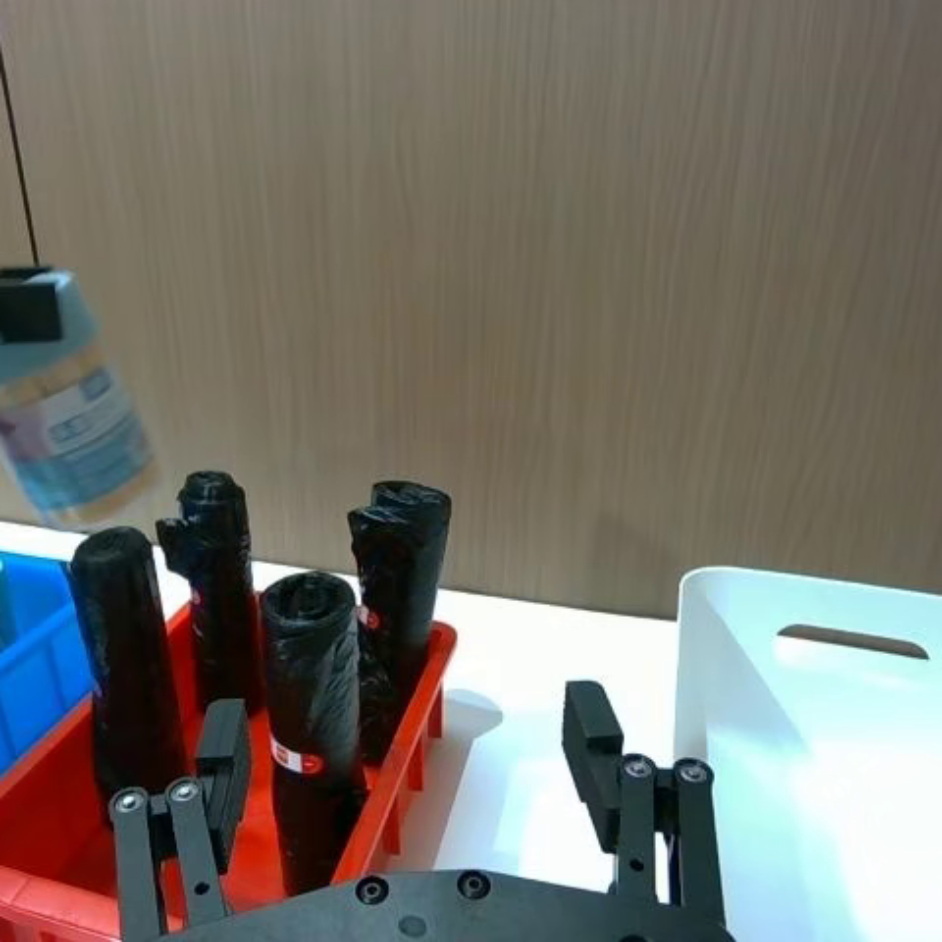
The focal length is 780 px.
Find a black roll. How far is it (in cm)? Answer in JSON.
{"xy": [307, 609], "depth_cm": 33.1}
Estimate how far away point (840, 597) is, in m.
0.43
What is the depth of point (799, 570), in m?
0.57
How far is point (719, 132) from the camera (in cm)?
48.7
